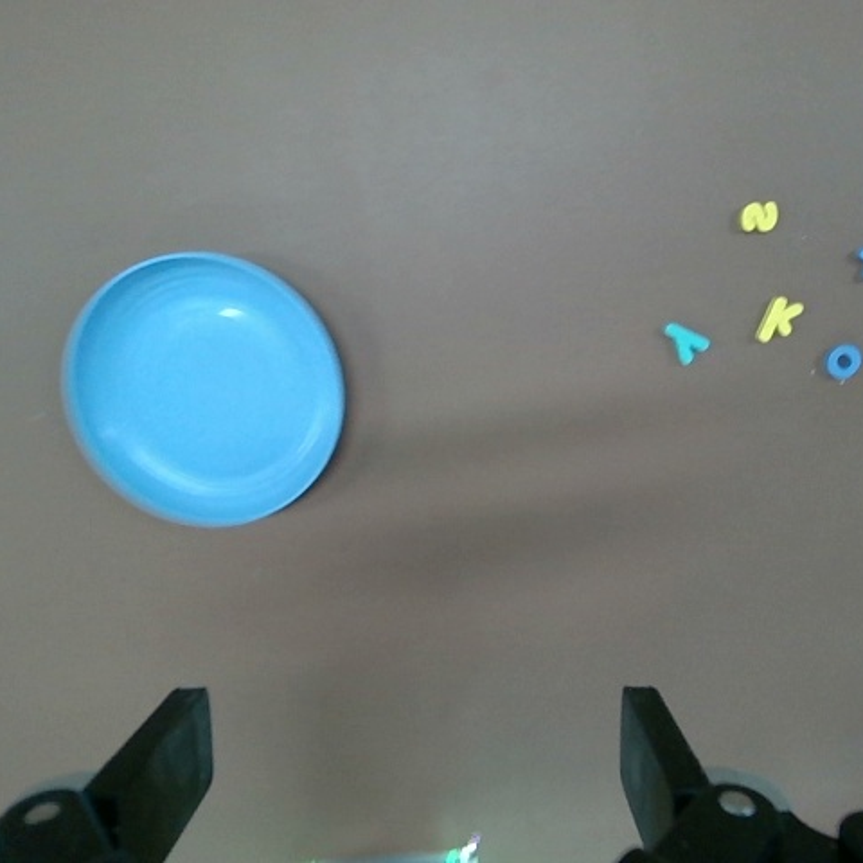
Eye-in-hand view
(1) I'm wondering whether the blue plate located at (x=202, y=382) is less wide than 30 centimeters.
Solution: yep
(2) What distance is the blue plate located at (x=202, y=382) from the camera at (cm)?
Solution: roughly 51.0 centimeters
